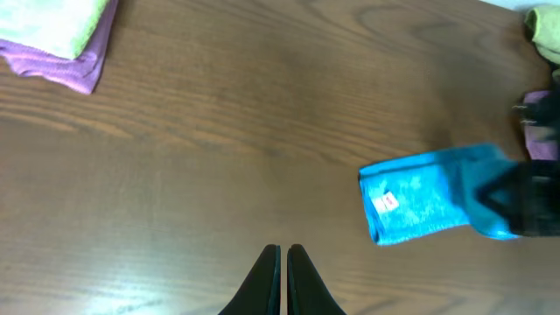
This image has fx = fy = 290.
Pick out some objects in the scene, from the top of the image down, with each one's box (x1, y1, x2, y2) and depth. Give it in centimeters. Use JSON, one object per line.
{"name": "light green folded towel", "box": [0, 0, 108, 60], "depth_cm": 28.6}
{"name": "purple folded towel", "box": [0, 0, 118, 94], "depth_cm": 31.8}

